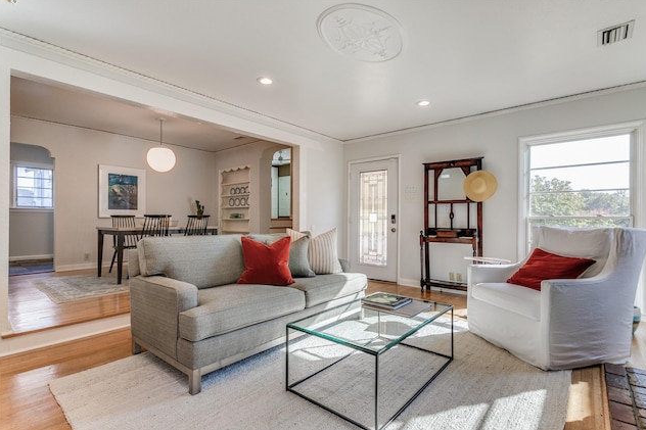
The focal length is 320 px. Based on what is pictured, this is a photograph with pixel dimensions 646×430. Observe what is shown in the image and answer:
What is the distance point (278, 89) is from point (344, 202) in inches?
102

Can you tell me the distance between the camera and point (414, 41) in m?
2.45

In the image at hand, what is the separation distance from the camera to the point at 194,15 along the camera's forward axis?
7.13 ft

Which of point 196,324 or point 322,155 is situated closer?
point 196,324

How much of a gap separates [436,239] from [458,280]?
2.08 ft

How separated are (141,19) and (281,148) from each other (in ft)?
13.0

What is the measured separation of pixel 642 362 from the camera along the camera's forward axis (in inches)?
90.3

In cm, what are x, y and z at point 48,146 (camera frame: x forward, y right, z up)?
(516, -443, 111)

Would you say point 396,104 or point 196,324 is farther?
point 396,104

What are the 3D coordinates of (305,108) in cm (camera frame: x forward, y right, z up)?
(400, -22, 133)

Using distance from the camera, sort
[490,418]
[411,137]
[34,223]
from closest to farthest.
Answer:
[490,418] < [411,137] < [34,223]

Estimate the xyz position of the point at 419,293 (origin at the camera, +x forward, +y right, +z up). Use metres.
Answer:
(4.33, 1.30, -1.06)

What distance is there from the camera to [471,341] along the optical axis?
267 centimetres

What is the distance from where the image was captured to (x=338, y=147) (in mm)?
5579

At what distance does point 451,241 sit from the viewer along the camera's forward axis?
4241mm

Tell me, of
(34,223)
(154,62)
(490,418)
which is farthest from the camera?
(34,223)

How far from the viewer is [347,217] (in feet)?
18.2

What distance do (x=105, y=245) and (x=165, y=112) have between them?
12.0 ft

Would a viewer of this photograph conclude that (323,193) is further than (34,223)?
No

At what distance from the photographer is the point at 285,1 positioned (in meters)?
2.02

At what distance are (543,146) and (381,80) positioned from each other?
2200mm

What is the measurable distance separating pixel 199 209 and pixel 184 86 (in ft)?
13.3

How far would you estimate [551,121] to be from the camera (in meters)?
3.68
